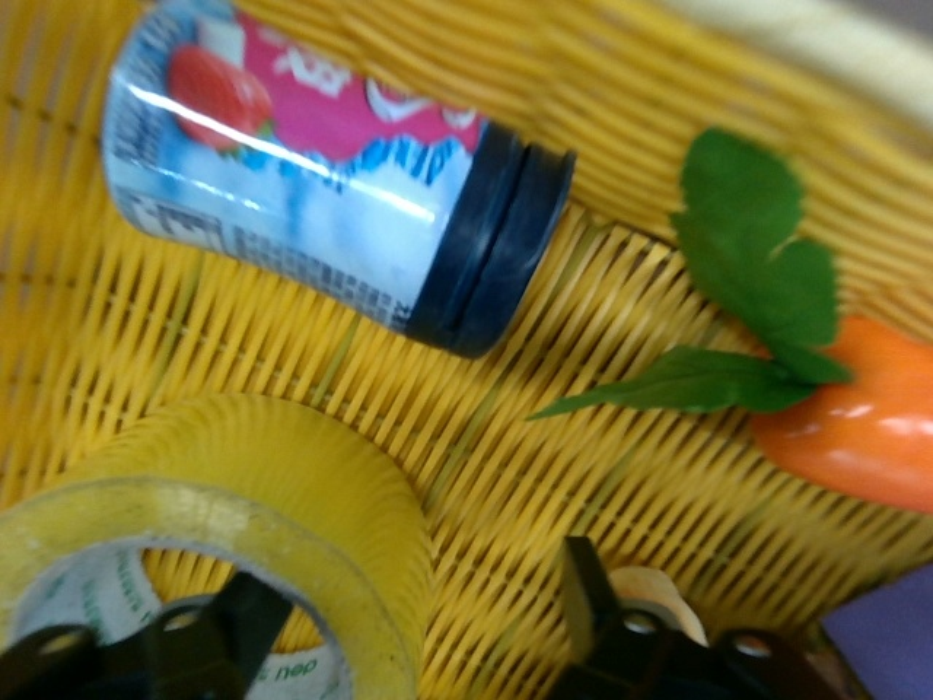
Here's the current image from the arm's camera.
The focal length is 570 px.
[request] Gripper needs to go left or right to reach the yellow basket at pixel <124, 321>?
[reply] left
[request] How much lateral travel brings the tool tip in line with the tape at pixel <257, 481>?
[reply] left 3.7 cm
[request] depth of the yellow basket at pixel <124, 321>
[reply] 15.5 cm
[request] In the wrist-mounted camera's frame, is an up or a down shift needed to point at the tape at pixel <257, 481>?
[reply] up
